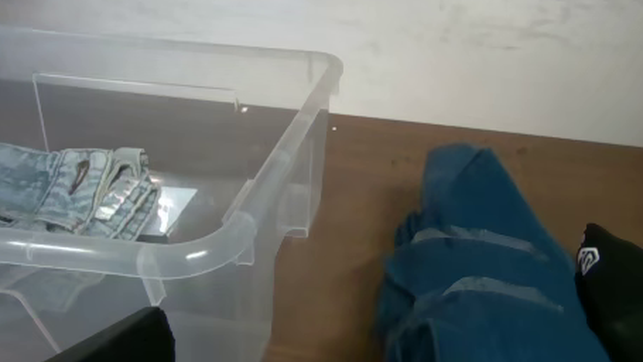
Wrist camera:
Left/right direction to push the container at (219, 106) to the teal garment at (496, 355): right.
The vertical direction in the picture that takes the container at (219, 106) to the teal garment at (496, 355) is down.
the depth move for the container at (219, 106) to reach the teal garment at (496, 355), relative to the camera, is closer
